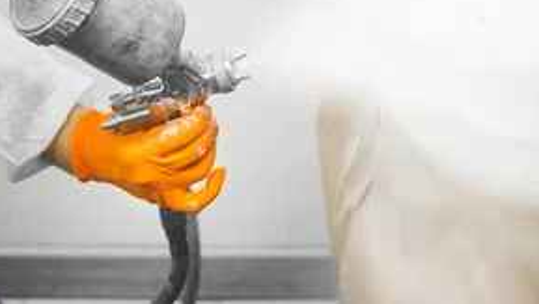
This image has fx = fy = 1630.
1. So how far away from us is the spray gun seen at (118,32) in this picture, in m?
Depth: 1.324 m.
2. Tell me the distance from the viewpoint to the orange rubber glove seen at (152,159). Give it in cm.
142.6 cm or so.
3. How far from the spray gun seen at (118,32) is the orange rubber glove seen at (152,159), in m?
Straight line: 0.154 m.
